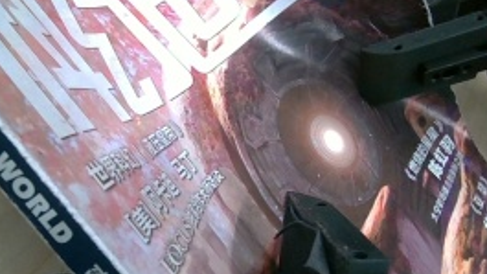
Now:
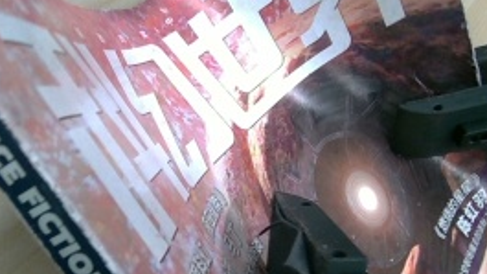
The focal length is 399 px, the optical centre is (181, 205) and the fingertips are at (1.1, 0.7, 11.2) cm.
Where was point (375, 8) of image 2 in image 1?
out of view
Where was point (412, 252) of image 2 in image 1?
[381, 192]
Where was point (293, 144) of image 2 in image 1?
[254, 88]
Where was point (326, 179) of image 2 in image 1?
[289, 121]
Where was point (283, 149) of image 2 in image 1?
[244, 93]
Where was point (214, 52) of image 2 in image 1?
[170, 2]
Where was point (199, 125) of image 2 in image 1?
[155, 66]
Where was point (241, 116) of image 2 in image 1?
[200, 61]
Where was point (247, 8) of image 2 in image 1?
out of view
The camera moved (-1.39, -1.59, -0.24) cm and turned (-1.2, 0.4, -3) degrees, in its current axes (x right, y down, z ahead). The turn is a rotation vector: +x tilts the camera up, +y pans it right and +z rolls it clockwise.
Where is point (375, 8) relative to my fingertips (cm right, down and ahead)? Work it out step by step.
In image 1: out of view, so can't triangulate
Depth ~ 14.2 cm
Right of the camera = (x - centre x) * depth / focal length = (375 - 181) * 14.2 / 399 = 6.9 cm
Down from the camera = (y - centre y) * depth / focal length = (8 - 205) * 14.2 / 399 = -7.0 cm
Offset = (right, down, depth) - fingertips = (6.9, -7.0, 14.2) - (1.1, 0.7, 11.2) = (5.8, -7.7, 3.0) cm
Between the fingers? no
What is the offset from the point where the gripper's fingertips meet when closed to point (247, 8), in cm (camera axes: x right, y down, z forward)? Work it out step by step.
In image 1: out of view, so can't triangulate
Depth ~ 14.1 cm
Right of the camera = (x - centre x) * depth / focal length = (247 - 181) * 14.1 / 399 = 2.3 cm
Down from the camera = (y - centre y) * depth / focal length = (8 - 205) * 14.1 / 399 = -7.0 cm
Offset = (right, down, depth) - fingertips = (2.3, -7.0, 14.1) - (1.1, 0.7, 11.2) = (1.2, -7.7, 2.9) cm
Between the fingers? no
